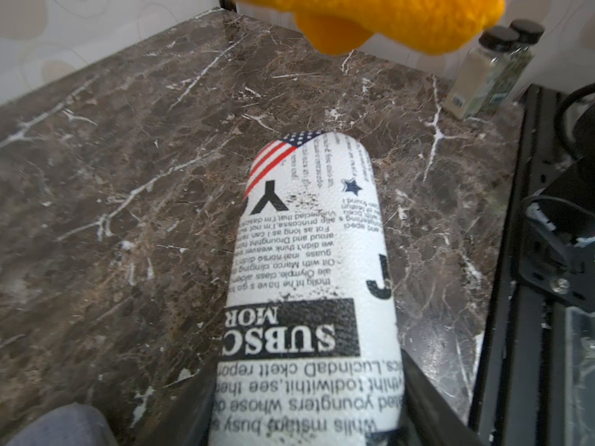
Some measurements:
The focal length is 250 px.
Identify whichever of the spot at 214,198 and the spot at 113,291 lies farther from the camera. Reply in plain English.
The spot at 214,198 is deeper.
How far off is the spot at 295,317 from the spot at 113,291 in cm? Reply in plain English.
Approximately 24.4 cm.
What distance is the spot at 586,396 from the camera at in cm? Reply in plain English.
Roughly 18.9 cm.
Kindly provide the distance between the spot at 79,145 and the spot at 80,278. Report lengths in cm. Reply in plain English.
About 20.1 cm, straight-line.
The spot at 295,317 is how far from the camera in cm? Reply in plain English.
Estimated at 7.7 cm.
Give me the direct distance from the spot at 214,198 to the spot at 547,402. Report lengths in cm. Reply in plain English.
Somewhere around 35.8 cm.
